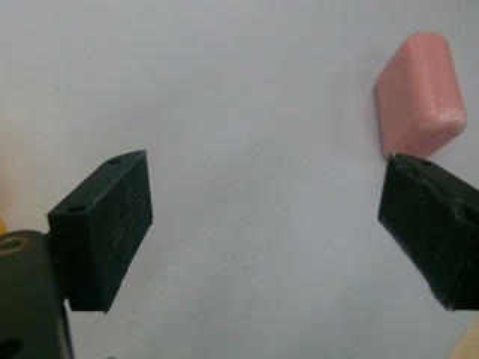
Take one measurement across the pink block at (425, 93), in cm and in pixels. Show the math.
Physical span ≈ 5.4 cm
Endpoints: (378, 99), (458, 90)
Apparent span = √((458 − 378)² + (99 − 90)²) = 81 px
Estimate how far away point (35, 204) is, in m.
0.20
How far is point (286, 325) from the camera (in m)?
0.18
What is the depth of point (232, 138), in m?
0.23
